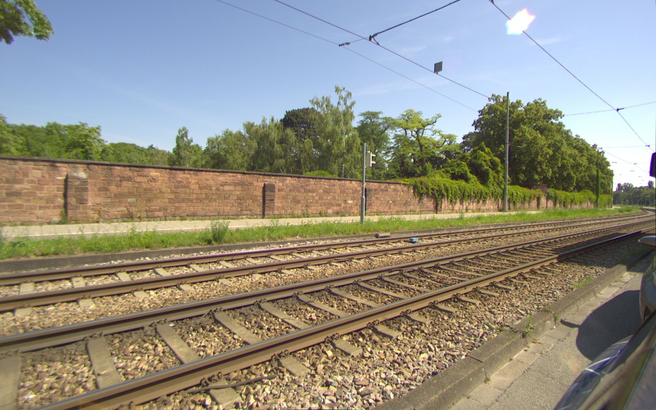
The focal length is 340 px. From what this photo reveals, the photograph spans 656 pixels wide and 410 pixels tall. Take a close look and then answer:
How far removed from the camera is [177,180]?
1340cm

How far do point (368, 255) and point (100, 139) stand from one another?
71077 mm

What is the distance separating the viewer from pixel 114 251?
7.02 metres

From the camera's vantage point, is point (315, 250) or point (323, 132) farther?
point (323, 132)

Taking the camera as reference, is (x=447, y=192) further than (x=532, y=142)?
No

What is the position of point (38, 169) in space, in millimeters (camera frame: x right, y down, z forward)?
(-8989, -954, 10682)

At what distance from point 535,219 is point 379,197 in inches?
421

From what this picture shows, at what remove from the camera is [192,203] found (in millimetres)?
13761

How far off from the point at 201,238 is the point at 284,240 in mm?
2228

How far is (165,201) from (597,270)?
13387 mm

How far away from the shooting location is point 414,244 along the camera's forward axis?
9722mm

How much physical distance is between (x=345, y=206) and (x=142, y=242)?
12.8m

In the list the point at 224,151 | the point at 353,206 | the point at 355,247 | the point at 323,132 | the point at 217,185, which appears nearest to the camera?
the point at 355,247

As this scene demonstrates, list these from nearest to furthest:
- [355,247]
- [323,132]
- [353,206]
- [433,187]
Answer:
[355,247]
[353,206]
[433,187]
[323,132]

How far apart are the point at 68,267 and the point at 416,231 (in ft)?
36.9

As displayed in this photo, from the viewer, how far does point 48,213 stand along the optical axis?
10861mm

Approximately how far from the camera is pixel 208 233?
910 cm

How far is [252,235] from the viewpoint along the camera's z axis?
9.39 meters

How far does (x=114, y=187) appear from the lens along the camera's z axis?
39.4 feet

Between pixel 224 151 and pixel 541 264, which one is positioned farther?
pixel 224 151

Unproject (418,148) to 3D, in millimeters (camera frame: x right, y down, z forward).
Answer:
(14393, -7656, 51290)

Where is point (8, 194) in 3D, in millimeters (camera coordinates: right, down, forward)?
(-9523, -179, 10230)

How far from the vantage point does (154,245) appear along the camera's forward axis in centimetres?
767
